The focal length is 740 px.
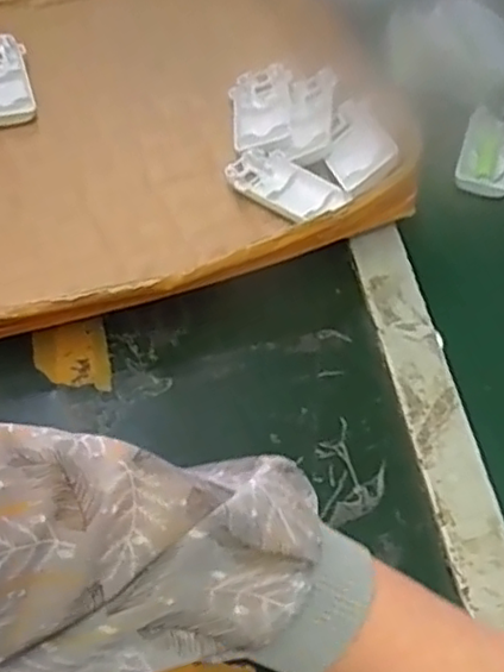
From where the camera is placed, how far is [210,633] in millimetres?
278

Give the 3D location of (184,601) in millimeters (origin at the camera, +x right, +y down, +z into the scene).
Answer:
(-26, 103, 275)

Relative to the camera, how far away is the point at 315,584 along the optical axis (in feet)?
0.957

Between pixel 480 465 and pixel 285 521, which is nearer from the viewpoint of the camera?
pixel 285 521

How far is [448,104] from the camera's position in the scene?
2.074ft

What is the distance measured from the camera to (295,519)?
0.977ft

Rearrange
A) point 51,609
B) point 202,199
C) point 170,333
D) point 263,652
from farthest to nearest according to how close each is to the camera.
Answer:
point 202,199 > point 170,333 > point 263,652 > point 51,609

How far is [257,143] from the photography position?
61.0 centimetres

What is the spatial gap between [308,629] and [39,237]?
374 mm

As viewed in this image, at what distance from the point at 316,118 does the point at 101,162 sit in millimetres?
174

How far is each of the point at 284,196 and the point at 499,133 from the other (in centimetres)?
19.3

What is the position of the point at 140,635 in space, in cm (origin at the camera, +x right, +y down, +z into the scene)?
(-4.3, 11.8, 27.4)

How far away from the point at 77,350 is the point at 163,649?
26.7 cm

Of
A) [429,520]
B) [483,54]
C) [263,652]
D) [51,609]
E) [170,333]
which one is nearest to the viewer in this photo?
[51,609]

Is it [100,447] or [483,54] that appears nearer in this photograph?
[100,447]

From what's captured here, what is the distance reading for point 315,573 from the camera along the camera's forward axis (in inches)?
11.57

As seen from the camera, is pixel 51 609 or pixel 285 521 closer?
pixel 51 609

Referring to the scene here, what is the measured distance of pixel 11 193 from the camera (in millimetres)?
578

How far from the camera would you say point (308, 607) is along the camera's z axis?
0.944ft

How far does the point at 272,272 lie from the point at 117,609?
324mm

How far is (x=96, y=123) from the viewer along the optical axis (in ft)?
2.041

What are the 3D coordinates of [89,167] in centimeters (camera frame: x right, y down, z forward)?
(-13.0, -13.1, 60.2)

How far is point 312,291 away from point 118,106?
0.239 m
